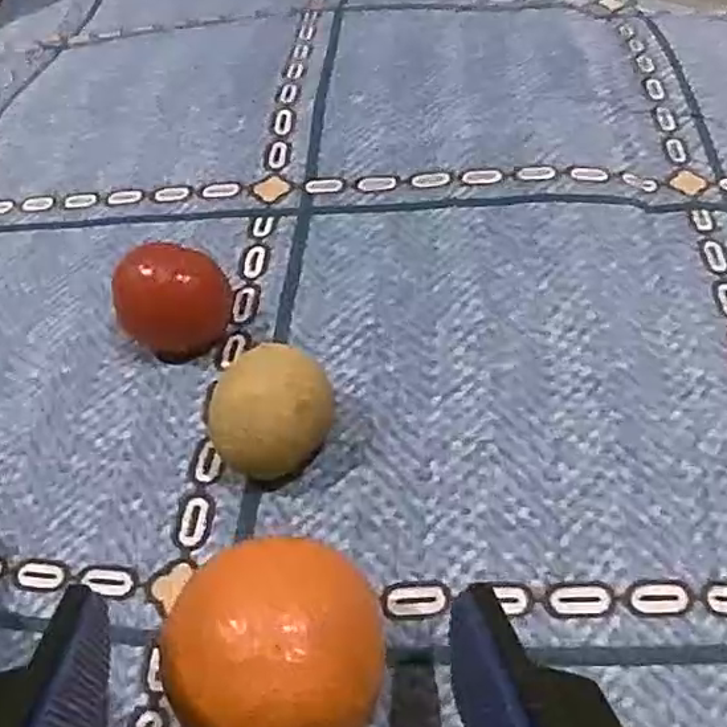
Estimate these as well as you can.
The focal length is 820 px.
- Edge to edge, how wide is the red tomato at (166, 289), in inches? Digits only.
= 1.1
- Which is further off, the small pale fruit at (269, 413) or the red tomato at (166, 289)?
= red tomato
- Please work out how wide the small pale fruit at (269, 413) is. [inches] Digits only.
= 1.1
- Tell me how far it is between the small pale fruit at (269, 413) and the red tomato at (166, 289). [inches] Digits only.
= 1.9
